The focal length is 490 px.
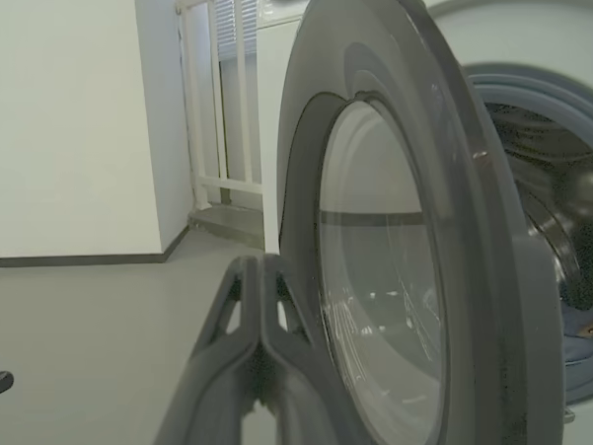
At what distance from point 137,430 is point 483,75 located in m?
0.79

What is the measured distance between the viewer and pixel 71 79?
1.47 m

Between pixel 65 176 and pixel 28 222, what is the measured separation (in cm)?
21.4

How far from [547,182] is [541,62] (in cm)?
10.7

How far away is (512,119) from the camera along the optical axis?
0.43m

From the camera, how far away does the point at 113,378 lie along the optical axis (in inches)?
39.58

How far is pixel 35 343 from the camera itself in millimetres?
1141

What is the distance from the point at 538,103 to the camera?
39.6cm

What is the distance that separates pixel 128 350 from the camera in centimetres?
110.4

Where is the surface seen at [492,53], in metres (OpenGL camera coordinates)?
(0.158, 0.138, -0.406)

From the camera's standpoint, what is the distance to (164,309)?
51.88 inches

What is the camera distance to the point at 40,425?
86.3 centimetres

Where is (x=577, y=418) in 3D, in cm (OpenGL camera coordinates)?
(23.9, -16.8, -45.5)

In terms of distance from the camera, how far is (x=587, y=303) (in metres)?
0.44

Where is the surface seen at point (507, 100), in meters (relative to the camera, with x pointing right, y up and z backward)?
(0.172, 0.102, -0.415)
